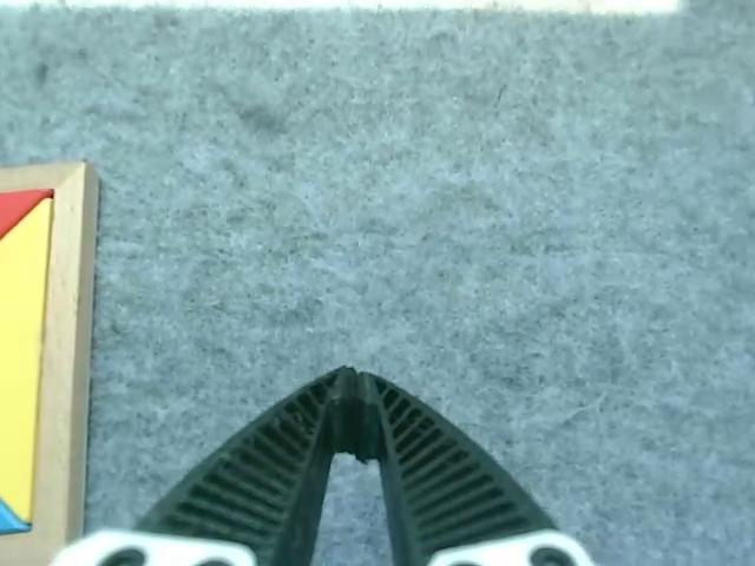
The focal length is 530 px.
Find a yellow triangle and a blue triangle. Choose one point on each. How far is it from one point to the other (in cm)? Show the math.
Yellow triangle: at (25, 247), depth ≈ 16.0 cm
Blue triangle: at (12, 525), depth ≈ 14.0 cm
Gap in the image plane ≈ 7.6 cm
Depth gap = 16.0 - 14.0 = 2.0 cm
Distance = sqrt(gap in the image plane^2 + depth gap^2) = sqrt(7.6^2 + 2.0^2) = 7.9 cm
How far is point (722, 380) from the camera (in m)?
0.16
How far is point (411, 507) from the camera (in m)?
0.08
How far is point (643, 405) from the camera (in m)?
0.15
